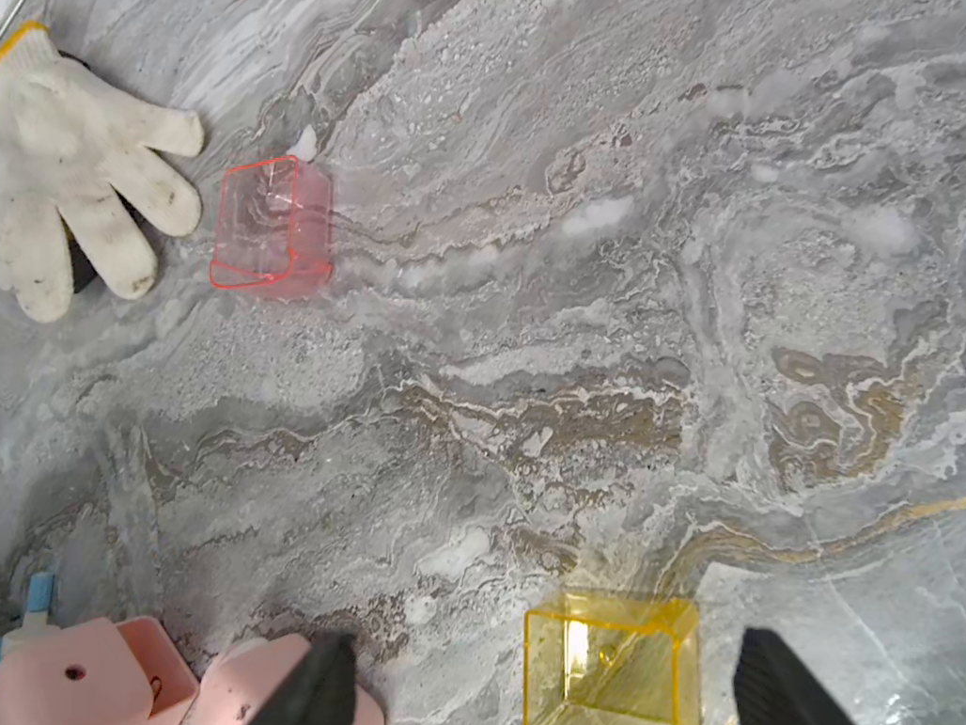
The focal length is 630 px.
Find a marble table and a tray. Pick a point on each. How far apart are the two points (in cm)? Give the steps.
Marble table: pixel (848, 246), depth ≈ 24.0 cm
Tray: pixel (611, 685), depth ≈ 25.2 cm
Difference across the image ≈ 18.5 cm
Depth difference = 25.2 - 24.0 = 1.2 cm
Straight-line distance = √(difference across the image² + depth difference²) = √(18.5² + 1.2²) = 18.5 cm
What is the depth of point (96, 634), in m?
0.31
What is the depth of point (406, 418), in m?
0.31
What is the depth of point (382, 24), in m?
0.34
